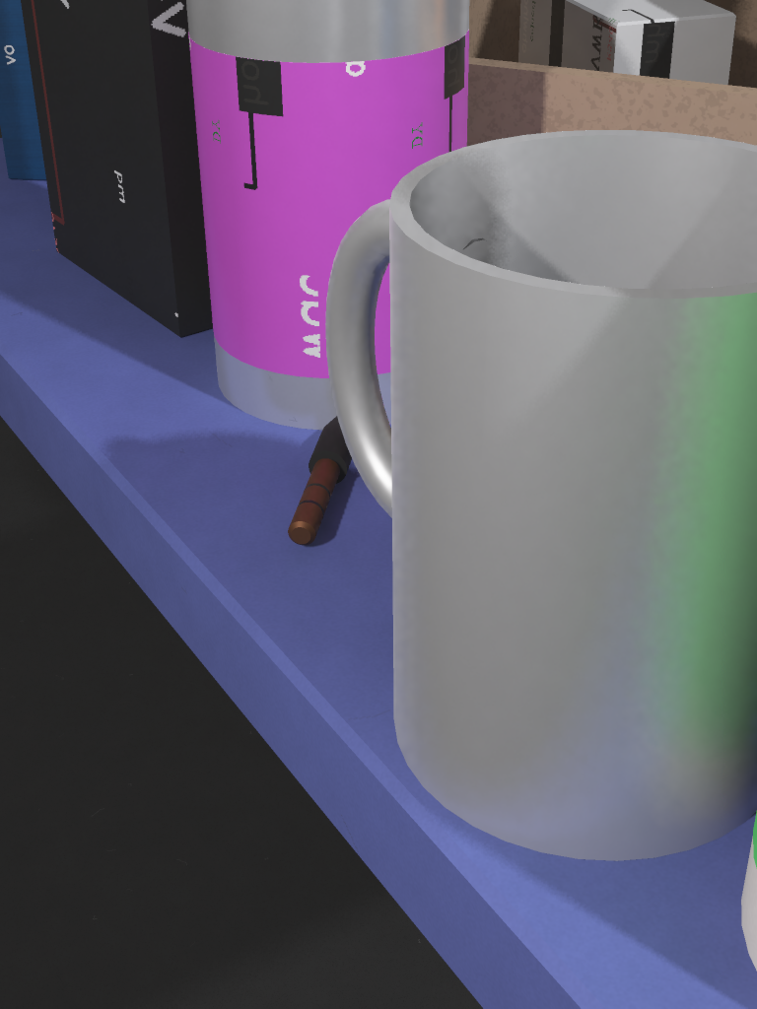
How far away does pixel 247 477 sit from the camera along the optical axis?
33.6 centimetres

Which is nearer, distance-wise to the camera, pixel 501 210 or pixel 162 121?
pixel 501 210

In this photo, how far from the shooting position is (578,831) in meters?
0.226

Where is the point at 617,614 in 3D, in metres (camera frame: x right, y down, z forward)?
(0.035, 0.016, 0.202)

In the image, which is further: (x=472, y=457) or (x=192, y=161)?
(x=192, y=161)

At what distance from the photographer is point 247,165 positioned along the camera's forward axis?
1.066 ft

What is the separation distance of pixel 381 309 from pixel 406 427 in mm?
133

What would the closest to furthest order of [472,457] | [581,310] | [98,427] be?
1. [581,310]
2. [472,457]
3. [98,427]

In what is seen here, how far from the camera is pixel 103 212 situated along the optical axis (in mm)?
420

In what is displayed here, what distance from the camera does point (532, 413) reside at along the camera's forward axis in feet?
0.620

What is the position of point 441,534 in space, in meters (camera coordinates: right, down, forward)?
(0.010, 0.005, 0.212)

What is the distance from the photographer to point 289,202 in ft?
1.066

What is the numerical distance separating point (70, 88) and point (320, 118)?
5.14 inches

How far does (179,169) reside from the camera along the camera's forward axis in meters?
0.380

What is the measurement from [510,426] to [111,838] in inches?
50.46

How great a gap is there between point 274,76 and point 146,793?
1.223 meters

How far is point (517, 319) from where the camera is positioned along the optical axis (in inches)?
7.22

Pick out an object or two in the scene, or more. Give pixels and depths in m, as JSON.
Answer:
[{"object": "plug", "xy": [320, 483], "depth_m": 0.318}]
